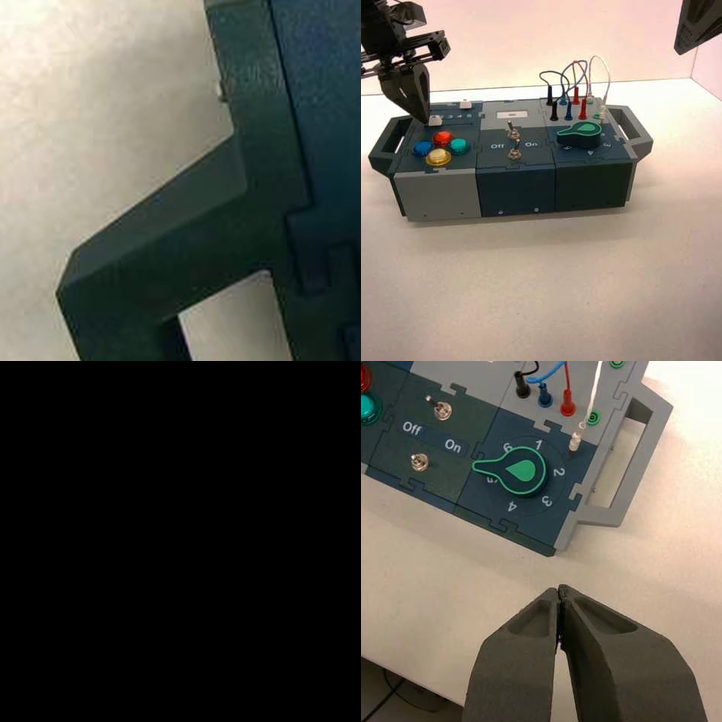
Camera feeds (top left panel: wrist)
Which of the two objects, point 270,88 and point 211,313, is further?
point 211,313

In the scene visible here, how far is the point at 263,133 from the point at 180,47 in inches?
3.50

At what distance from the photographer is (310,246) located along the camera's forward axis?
5.34 inches

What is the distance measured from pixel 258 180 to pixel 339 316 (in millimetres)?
31

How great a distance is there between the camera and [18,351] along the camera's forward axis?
240 millimetres

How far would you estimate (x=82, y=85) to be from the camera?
217mm

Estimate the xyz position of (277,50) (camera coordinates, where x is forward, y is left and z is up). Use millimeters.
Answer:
(126, -16, 22)

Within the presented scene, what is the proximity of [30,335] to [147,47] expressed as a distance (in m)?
0.092

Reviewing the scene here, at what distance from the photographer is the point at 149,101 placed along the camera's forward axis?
0.716 ft

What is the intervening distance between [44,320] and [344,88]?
0.460 ft

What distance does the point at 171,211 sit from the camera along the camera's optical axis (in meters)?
0.144

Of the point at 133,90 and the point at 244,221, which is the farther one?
the point at 133,90

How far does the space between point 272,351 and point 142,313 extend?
11.0cm

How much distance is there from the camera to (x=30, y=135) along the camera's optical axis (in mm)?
222

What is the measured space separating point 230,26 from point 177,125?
95mm

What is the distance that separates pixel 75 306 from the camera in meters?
0.140

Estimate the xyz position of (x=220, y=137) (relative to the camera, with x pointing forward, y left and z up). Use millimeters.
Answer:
(220, -12, 12)

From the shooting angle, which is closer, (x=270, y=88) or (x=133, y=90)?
(x=270, y=88)

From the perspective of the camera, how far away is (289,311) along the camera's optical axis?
13.9 centimetres

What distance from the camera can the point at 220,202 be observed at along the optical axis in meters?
0.135

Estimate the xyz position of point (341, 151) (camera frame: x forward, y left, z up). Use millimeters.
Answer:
(131, -28, 5)
